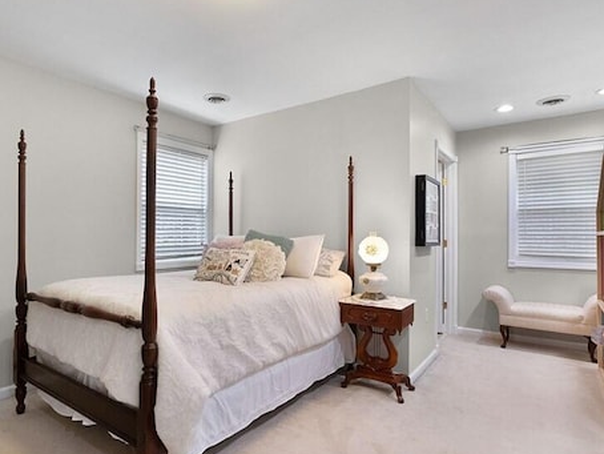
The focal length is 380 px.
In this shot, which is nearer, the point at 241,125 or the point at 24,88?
the point at 24,88

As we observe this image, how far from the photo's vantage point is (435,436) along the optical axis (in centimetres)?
246

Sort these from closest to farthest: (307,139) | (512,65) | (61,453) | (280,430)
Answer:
(61,453) → (280,430) → (512,65) → (307,139)

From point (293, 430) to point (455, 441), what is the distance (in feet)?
3.15

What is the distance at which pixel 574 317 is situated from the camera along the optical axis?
404cm

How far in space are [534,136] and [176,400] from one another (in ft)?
15.5

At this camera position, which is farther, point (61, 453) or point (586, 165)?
point (586, 165)

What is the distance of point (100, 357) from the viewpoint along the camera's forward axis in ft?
6.33

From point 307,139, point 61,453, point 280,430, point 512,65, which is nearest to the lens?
point 61,453

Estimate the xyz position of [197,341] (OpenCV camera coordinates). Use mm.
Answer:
(-535, 576, 1915)

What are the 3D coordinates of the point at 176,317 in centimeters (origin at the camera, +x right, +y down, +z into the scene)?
(-62, 44, 184)

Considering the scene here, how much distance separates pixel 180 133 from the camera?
13.6ft

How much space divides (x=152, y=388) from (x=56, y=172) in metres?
2.20

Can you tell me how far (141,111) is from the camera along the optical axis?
364 centimetres

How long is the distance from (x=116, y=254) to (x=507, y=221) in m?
4.36

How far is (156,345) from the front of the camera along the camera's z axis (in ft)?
5.59

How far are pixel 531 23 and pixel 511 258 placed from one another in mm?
2940

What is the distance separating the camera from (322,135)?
12.6ft

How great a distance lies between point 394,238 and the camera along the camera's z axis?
11.2 feet

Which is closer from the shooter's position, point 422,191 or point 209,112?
point 422,191

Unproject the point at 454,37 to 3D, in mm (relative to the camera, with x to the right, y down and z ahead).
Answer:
(1011, -1277, 2672)

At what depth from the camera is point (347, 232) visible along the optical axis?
3612 mm

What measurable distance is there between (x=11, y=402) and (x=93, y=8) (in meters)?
2.74
